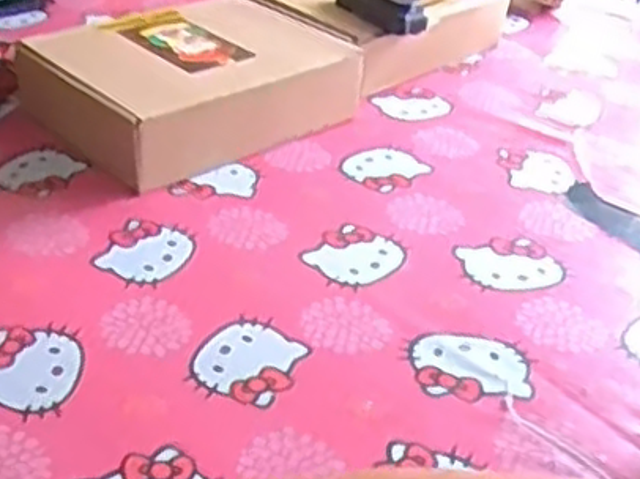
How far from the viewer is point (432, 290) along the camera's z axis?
0.76 meters

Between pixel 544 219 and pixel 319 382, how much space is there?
0.30 metres

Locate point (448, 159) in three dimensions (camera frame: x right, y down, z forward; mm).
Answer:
(122, -75, 941)

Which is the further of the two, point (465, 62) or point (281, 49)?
point (465, 62)

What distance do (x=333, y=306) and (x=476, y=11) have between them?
521 millimetres

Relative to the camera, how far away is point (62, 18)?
1.18 m

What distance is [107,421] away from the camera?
616 millimetres

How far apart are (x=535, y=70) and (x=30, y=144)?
0.57 metres

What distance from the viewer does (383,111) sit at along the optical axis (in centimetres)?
101.7

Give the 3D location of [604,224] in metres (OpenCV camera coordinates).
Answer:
(0.246, -0.013, 0.859)

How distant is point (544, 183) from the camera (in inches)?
35.81

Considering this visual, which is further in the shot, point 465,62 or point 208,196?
point 465,62

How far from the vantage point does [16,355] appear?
66.3 cm

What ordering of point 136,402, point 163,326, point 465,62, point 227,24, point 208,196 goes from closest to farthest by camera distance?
1. point 136,402
2. point 163,326
3. point 208,196
4. point 227,24
5. point 465,62

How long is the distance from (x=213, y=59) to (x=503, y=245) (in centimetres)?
31.9

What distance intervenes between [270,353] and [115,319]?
0.12m

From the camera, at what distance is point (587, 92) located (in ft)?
3.60

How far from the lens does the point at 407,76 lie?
3.539 ft

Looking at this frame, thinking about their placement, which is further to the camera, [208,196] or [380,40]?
[380,40]

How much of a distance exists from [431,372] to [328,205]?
22.4cm

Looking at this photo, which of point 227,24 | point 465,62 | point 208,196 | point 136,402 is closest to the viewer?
point 136,402

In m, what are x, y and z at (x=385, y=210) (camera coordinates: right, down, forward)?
(0.056, -0.025, 0.851)

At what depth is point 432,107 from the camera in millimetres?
1039
